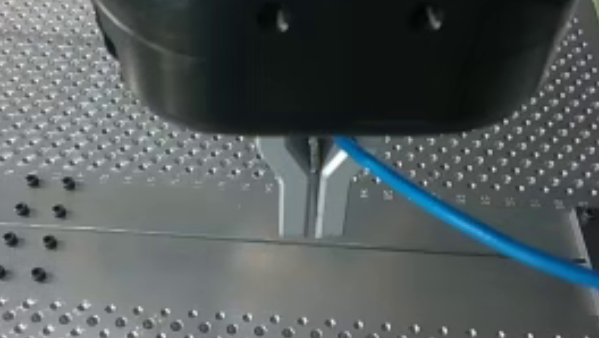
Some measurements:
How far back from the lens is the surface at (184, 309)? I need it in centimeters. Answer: roughly 49.4 centimeters
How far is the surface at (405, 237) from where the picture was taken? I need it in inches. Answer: roughly 21.7 inches
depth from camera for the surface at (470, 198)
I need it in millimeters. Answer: roughly 584 millimeters
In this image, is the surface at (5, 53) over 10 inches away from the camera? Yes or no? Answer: yes
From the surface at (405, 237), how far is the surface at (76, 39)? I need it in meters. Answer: roughly 0.388 meters
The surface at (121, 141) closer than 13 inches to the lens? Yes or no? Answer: no
